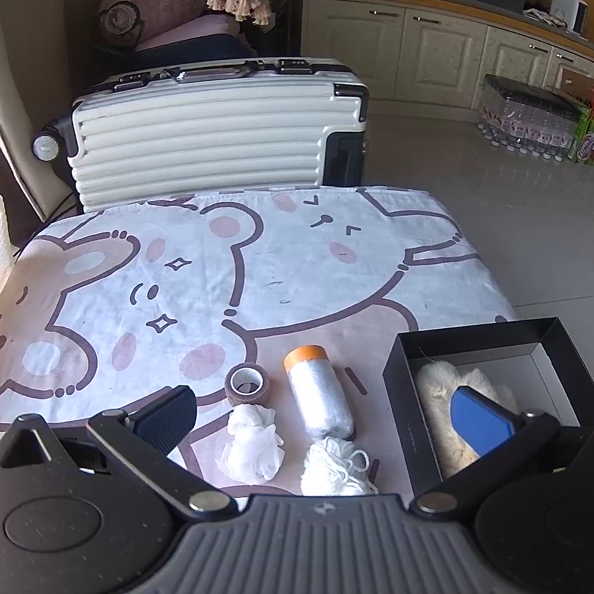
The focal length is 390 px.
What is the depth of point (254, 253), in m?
0.511
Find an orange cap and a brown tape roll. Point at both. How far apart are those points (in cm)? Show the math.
Orange cap: pixel (308, 352), depth ≈ 35.9 cm
Brown tape roll: pixel (245, 383), depth ≈ 36.3 cm
Difference across the image ≈ 6.9 cm
Depth difference = 36.3 − 35.9 = 0.4 cm
Straight-line distance = √(difference across the image² + depth difference²) = √(6.9² + 0.4²) = 6.9 cm
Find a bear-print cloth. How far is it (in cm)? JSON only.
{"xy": [119, 306], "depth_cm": 43.4}
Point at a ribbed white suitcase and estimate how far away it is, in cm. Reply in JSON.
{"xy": [268, 121], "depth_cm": 53.3}
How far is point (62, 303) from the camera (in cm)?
43.3
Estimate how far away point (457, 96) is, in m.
1.345
